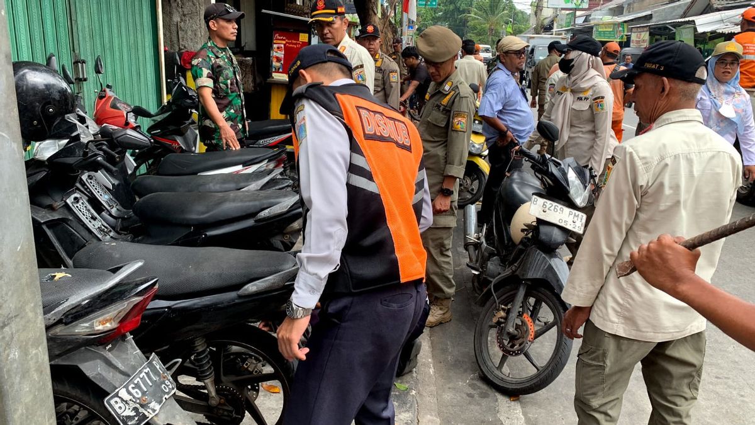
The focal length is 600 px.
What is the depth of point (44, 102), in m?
2.76
